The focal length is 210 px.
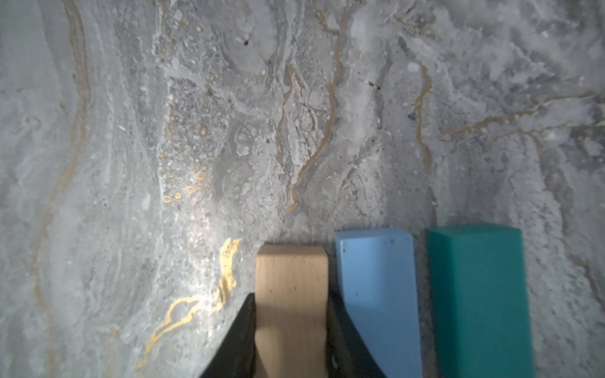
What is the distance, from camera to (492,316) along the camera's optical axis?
0.263 feet

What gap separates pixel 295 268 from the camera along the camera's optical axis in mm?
80

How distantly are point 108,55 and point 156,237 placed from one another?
3.14 inches

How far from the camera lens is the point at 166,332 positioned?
0.096m

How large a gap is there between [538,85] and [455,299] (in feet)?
0.311

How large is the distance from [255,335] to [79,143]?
11.0 centimetres

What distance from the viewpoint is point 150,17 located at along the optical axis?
3.74 inches

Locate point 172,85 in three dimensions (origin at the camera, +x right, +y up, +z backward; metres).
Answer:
(-0.054, 0.042, -0.095)

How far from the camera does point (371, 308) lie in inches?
3.18

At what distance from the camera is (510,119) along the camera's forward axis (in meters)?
0.093

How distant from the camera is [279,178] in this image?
95 mm

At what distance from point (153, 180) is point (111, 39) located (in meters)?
0.063

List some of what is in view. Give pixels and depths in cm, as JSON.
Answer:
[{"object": "teal block", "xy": [474, 294], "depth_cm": 8.0}, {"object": "plain wood block", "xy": [290, 271], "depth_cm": 8.0}, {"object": "light-blue block", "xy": [377, 287], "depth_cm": 8.1}]

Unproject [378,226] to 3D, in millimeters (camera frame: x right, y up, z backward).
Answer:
(38, -17, -94)

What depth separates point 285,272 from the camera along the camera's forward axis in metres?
0.080
